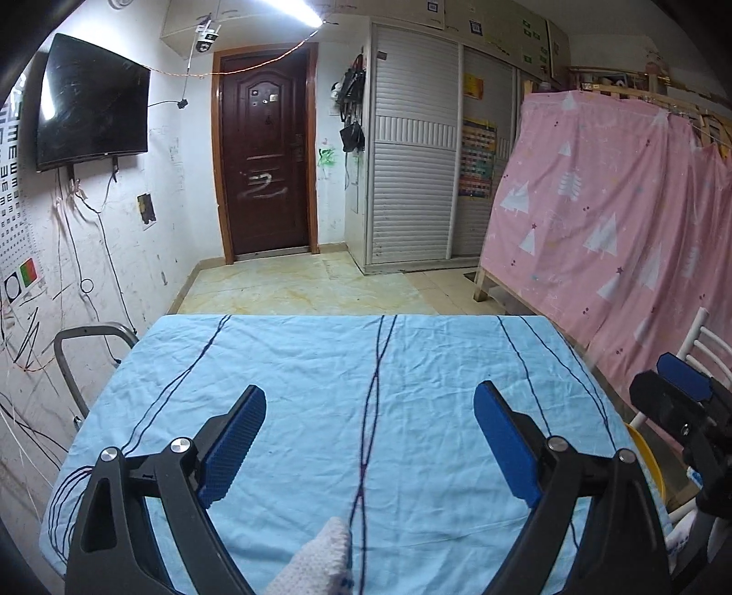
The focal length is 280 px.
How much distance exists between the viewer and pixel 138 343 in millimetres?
281

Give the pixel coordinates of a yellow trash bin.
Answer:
(647, 463)

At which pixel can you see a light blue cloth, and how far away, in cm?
[320,366], 27.9 cm

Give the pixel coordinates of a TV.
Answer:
(91, 118)

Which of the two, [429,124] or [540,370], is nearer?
[540,370]

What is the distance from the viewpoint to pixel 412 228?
2108mm

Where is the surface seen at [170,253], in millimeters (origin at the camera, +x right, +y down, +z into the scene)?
(-1456, -431, 1677)

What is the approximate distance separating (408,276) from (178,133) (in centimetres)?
233.0

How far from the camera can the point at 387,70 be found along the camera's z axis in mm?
1402

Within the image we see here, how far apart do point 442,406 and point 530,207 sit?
1554mm

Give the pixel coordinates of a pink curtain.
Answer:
(617, 228)

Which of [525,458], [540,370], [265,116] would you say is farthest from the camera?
[265,116]

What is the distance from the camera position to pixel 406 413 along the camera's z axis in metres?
0.233

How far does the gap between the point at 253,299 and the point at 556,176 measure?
207.6 cm

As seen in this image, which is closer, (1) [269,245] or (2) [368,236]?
(2) [368,236]

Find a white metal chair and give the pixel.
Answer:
(695, 341)

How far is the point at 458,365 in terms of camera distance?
285 mm

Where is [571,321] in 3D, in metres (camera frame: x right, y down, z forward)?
(1.015, 0.047, 1.133)

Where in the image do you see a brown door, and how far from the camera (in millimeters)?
(266, 160), 2119 millimeters

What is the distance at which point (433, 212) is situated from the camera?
2075 mm

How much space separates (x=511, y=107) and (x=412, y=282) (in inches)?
73.80

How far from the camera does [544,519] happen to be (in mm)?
40

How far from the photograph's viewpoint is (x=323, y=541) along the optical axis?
134 millimetres
